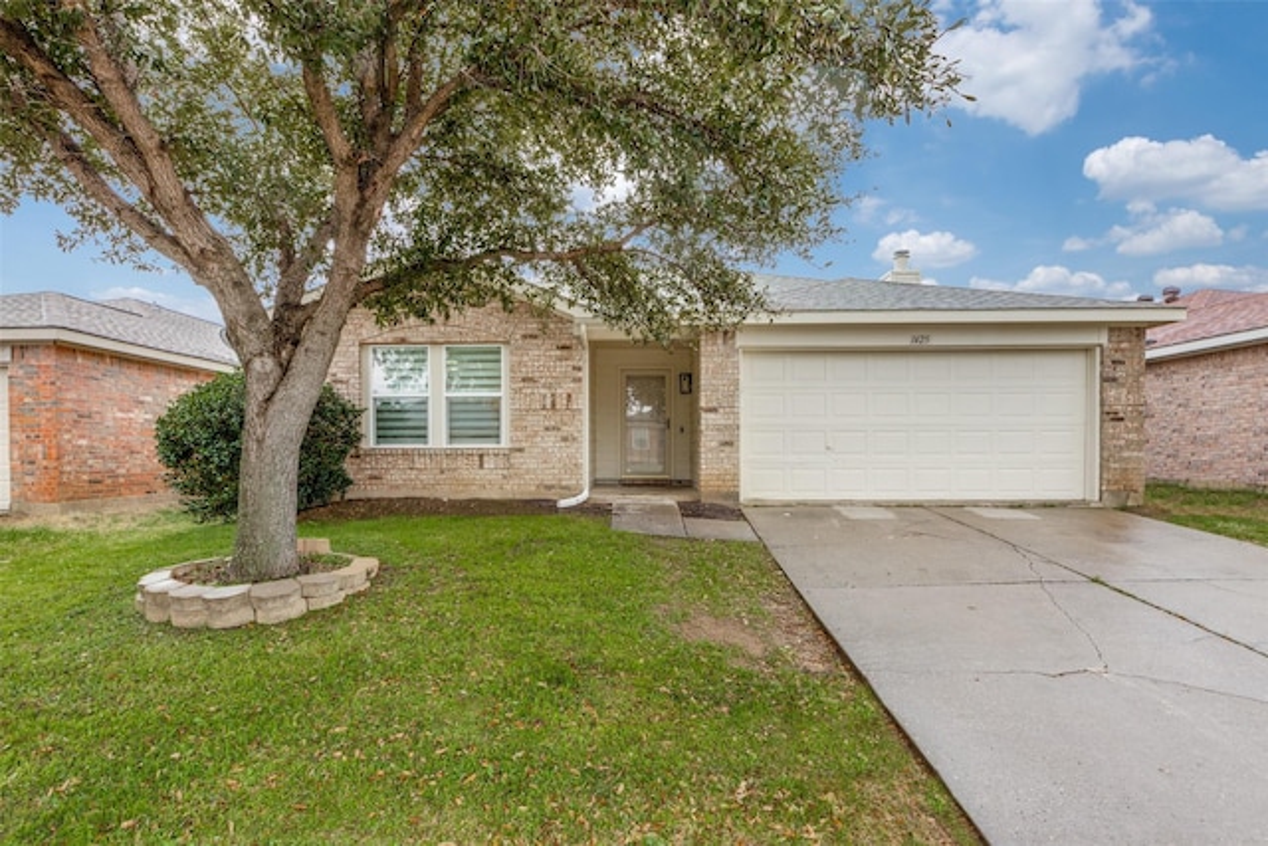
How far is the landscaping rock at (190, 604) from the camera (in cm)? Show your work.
Edge pixels: (187, 585), (187, 628)
Actual size ≈ 28.1 cm
Apparent size = 628 − 585 = 43 px
Focal length ≈ 560 px
Distance from the camera = focal length × actual size / apparent size = 560 × 28.1 / 43 = 366.0 cm
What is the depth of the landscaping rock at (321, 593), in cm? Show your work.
Edge pixels: (301, 594), (341, 584)
Actual size ≈ 28.6 cm
Apparent size = √((341 − 301)² + (594 − 584)²) = 41 px
Distance from the camera = focal length × actual size / apparent size = 560 × 28.6 / 41 = 390.6 cm
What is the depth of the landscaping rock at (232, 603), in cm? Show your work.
Edge pixels: (204, 606), (252, 606)
Actual size ≈ 31.3 cm
Apparent size = 252 − 204 = 48 px
Distance from the camera = focal length × actual size / apparent size = 560 × 31.3 / 48 = 365.2 cm
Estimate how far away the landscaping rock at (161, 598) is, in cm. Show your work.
Edge pixels: (162, 580), (162, 622)
Actual size ≈ 28.2 cm
Apparent size = 622 − 580 = 42 px
Distance from the camera = focal length × actual size / apparent size = 560 × 28.2 / 42 = 376.0 cm
